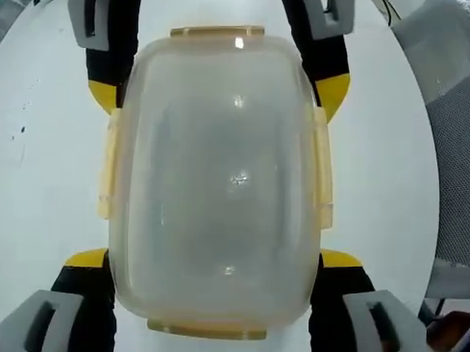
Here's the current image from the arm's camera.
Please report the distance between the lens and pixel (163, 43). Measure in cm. About 11.4 centimetres
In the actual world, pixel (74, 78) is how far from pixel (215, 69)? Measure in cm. About 21.3 centimetres
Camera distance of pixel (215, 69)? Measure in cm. About 11.8 centimetres
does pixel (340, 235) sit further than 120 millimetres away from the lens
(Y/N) Y
